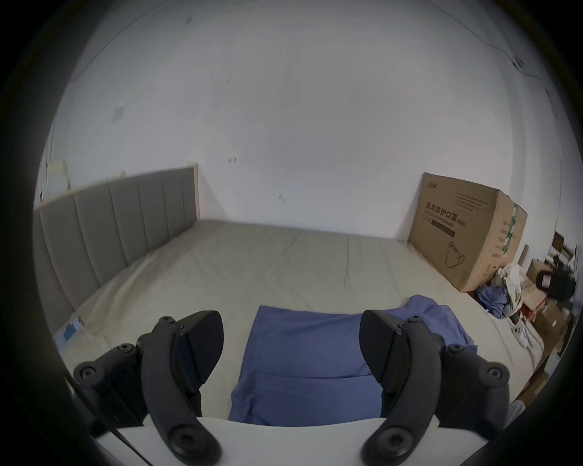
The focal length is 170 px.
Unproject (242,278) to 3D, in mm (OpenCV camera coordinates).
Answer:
(-172, 157, 566)

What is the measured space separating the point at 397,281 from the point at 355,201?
1.887 ft

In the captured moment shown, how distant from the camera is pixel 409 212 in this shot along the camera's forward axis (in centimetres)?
101.5

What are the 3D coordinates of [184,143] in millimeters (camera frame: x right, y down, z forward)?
(-749, -629, 939)

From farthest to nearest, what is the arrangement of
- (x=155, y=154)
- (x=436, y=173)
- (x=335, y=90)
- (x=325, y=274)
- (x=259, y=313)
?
(x=155, y=154)
(x=436, y=173)
(x=335, y=90)
(x=325, y=274)
(x=259, y=313)

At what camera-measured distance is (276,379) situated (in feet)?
0.869

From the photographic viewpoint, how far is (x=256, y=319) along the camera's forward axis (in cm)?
41.3

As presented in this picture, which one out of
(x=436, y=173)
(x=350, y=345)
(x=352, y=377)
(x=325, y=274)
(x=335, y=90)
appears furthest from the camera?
(x=436, y=173)

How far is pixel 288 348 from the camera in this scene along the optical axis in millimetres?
340

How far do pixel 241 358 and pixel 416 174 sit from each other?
4.290 ft

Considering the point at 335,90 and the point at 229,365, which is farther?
the point at 335,90

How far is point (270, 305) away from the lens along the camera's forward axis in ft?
1.536

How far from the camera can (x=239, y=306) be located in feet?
1.470

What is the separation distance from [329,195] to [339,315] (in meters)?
0.750

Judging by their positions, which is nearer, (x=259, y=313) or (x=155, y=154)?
(x=259, y=313)

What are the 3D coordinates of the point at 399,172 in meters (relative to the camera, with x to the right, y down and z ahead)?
(0.692, -0.395, 0.923)

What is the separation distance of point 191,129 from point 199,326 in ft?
4.228

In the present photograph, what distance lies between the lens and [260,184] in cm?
103.0

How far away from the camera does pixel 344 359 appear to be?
0.314m

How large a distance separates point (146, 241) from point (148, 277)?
23.8cm

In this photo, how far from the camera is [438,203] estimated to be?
0.766 meters

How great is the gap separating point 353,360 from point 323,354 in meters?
0.074

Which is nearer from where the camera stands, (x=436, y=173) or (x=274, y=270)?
(x=274, y=270)
